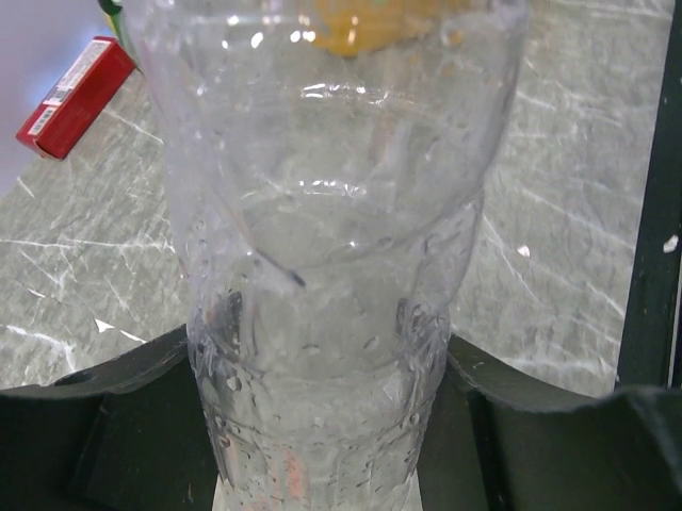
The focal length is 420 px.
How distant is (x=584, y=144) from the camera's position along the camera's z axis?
351 millimetres

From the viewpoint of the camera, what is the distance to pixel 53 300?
0.43 metres

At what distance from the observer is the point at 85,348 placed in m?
0.39

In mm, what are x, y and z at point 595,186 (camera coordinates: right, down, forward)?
(204, -57, 330)

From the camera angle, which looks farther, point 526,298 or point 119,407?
point 526,298

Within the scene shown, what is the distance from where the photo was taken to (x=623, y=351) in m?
0.28

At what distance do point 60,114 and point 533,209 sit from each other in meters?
0.57

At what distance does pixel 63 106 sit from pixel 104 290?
28.0cm

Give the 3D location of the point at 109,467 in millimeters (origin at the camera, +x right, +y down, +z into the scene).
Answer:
(-35, 32, 63)

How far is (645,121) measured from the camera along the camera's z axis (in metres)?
0.34

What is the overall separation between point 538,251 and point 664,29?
26.3 centimetres

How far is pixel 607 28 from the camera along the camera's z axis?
0.40 m

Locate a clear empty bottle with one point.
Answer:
[330, 266]

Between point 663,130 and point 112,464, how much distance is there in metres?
0.43

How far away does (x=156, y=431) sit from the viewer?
0.08m

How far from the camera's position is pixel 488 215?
0.34 m

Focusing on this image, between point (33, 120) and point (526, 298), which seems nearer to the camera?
point (526, 298)

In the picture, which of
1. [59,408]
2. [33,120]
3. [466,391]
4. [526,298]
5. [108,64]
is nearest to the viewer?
[59,408]
